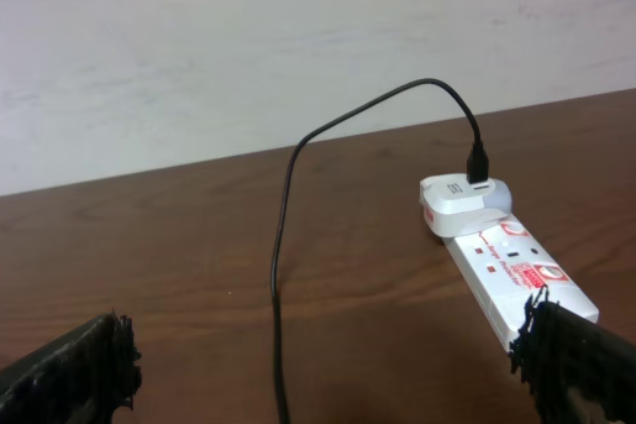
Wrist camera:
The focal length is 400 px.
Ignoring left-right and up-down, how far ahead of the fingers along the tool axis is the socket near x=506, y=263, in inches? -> 7.3 in
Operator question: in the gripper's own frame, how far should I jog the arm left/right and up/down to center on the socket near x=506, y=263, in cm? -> Right 14.2 cm / down 9.9 cm
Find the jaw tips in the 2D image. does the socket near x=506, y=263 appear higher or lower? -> Higher
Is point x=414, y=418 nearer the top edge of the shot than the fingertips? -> No
